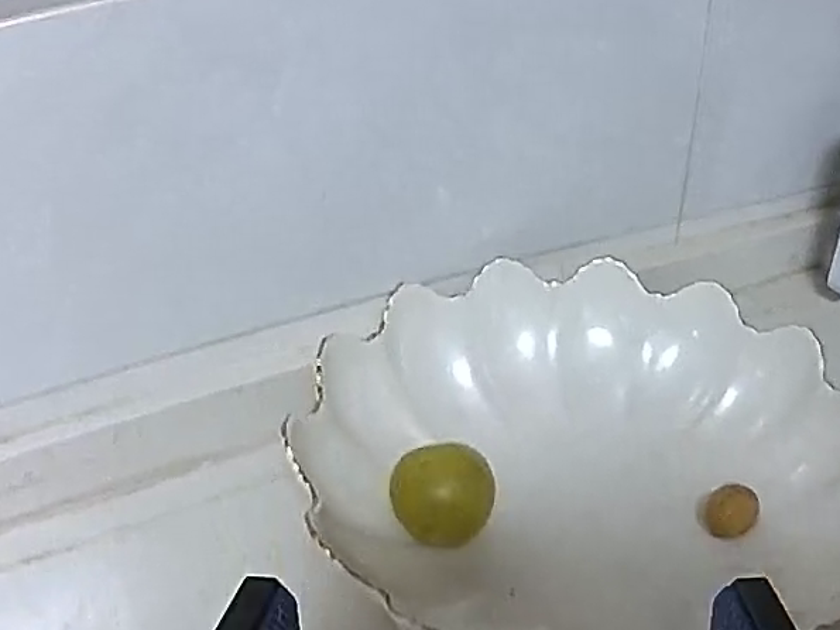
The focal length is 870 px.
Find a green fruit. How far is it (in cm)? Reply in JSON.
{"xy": [439, 486], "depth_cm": 38.4}
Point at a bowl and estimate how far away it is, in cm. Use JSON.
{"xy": [612, 403], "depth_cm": 49.2}
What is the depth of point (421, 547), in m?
0.396
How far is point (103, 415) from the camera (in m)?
0.414
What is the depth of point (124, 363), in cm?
41.4
